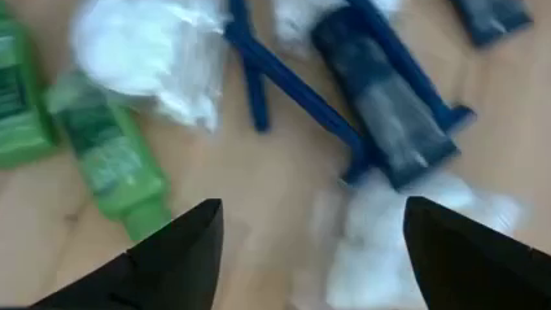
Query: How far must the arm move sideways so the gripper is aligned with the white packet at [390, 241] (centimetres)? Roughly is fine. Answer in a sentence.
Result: The left/right displacement of the white packet at [390, 241] relative to the tool tip is 4 cm right.
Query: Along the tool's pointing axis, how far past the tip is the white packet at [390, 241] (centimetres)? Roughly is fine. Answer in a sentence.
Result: Only counting the approach direction, the white packet at [390, 241] is forward of the fingertip plane by 8 cm.
